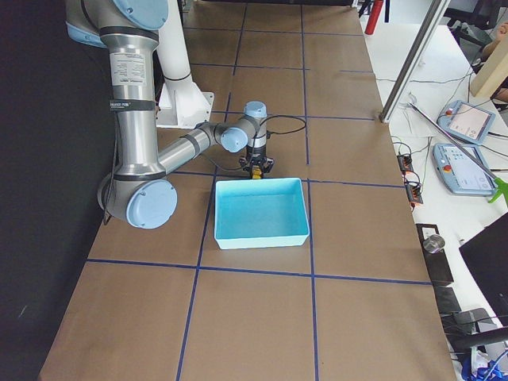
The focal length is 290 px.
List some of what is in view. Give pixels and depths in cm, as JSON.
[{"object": "red fire extinguisher", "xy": [370, 28], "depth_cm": 209.5}, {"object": "steel cup", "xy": [433, 244], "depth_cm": 108.6}, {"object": "silver rod white stand", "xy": [500, 186], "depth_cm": 125.0}, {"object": "aluminium frame post", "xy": [436, 12], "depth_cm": 101.6}, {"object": "black power strip", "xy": [413, 190], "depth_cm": 128.5}]
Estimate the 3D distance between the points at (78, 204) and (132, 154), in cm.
65.0
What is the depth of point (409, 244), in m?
1.072
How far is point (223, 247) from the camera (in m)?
1.052
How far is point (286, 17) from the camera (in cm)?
206.0
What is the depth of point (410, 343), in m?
0.890
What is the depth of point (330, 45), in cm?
185.5
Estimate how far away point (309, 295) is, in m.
0.971
